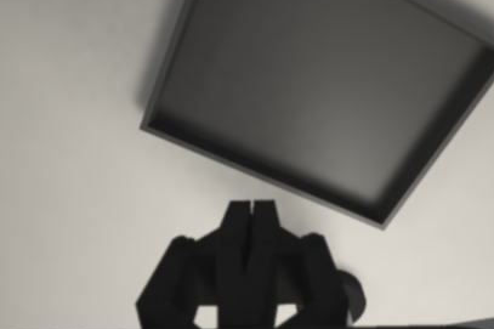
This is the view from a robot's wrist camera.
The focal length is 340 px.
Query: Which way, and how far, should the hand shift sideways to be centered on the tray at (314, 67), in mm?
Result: Close to 49 millimeters right.
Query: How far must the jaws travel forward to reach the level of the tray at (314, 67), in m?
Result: Approximately 0.219 meters.
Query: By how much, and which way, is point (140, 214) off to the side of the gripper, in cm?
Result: 14.8 centimeters left.
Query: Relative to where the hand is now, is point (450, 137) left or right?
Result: Right, as far as I can tell.
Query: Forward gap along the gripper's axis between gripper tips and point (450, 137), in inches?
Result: 7.7 inches from the fingertips.
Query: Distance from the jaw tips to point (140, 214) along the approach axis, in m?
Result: Close to 0.222 meters.
